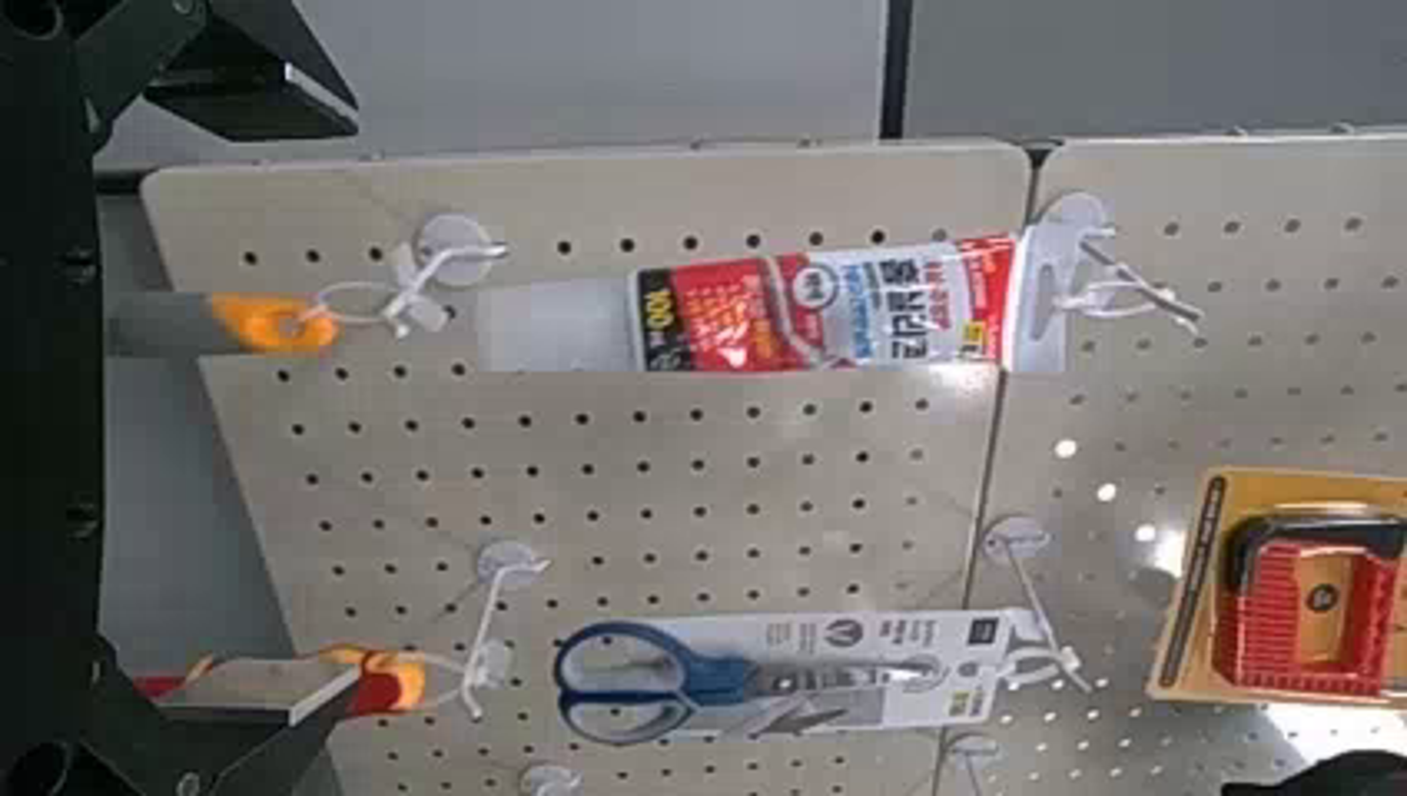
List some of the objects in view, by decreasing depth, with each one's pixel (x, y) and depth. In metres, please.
white pegboard hook: [970, 751], 0.478 m
white pegboard hook: [1010, 542], 0.406 m
beige pegboard: [373, 472], 0.374 m
beige pegboard: [1289, 247], 0.344 m
red plastic tool: [1262, 605], 0.326 m
white pegboard hook: [446, 250], 0.321 m
blue handled scissors: [652, 698], 0.318 m
orange gray handle tool: [389, 681], 0.316 m
orange gray handle tool: [144, 323], 0.257 m

